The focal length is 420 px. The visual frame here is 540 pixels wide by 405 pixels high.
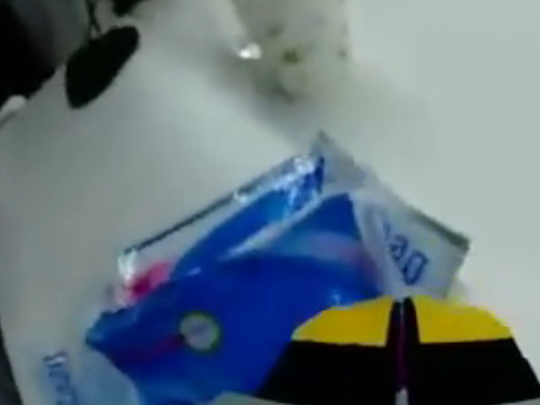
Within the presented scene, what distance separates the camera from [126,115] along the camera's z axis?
1.088 ft

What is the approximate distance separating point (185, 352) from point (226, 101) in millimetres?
177

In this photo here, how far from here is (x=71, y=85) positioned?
0.377 m

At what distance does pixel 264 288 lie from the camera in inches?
6.58

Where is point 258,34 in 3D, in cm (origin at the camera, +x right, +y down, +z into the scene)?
(-0.9, -9.1, 21.7)

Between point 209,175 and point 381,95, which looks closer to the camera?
point 381,95

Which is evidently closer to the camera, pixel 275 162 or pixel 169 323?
pixel 169 323

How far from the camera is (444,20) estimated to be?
0.808 feet

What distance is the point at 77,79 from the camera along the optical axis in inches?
14.85

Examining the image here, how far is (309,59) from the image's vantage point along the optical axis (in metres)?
0.225

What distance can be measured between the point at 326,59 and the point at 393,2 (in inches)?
4.04

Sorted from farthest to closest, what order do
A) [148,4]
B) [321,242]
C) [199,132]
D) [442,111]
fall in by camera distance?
[148,4], [199,132], [442,111], [321,242]

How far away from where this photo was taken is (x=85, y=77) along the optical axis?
0.375 m

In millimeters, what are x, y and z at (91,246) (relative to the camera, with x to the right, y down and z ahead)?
(-121, 34, 262)

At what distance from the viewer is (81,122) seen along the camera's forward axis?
359 millimetres

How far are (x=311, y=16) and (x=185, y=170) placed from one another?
12.3 cm

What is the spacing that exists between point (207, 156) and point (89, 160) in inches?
4.84

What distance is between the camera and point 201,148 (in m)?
0.269

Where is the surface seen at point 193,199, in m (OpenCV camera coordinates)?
(-0.046, 0.000, 0.247)

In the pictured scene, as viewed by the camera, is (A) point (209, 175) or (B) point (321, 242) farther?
(A) point (209, 175)

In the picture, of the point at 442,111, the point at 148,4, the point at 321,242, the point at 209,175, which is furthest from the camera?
the point at 148,4

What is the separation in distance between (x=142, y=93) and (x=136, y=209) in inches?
4.93

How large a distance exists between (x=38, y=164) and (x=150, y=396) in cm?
27.4
